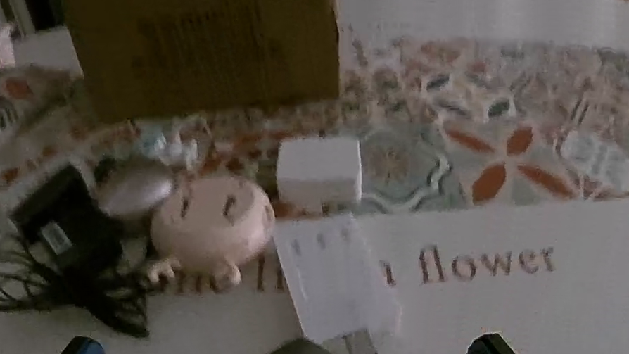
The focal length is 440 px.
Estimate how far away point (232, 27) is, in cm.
31.9
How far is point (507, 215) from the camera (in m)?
0.25
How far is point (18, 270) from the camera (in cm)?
26.4
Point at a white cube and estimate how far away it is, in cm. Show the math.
Pixel: (319, 169)
Edge pixels: (276, 174), (361, 174)
Span in the image = 361 − 276 = 85 px
True span ≈ 5.3 cm
Distance = focal length × true span ÷ span in the image = 440 × 5.3 ÷ 85 = 27.4 cm
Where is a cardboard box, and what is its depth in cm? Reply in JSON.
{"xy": [217, 20], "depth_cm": 31.4}
